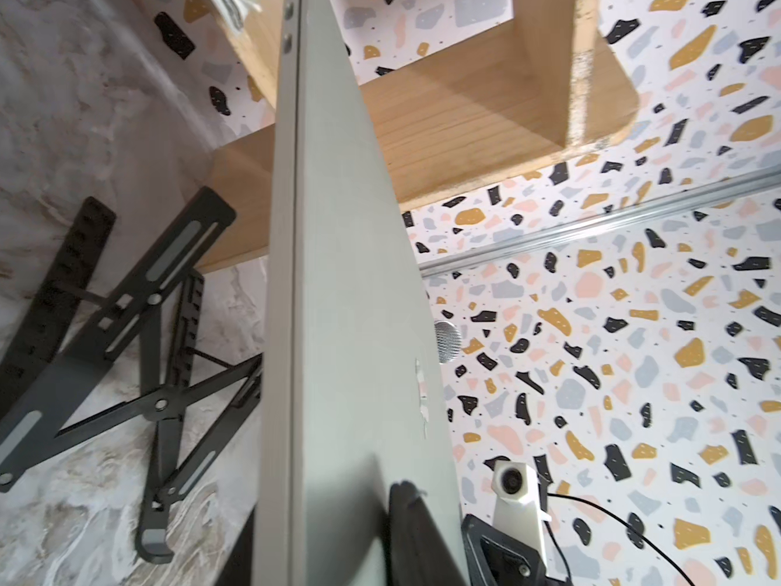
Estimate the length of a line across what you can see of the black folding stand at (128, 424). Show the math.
Real span ≈ 17.8 cm
Edges: (3, 358), (208, 466)
Span in pixels = √((208 - 3)² + (466 - 358)²) = 232 px
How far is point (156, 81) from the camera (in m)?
0.47
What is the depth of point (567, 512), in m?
0.72
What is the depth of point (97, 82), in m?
0.39
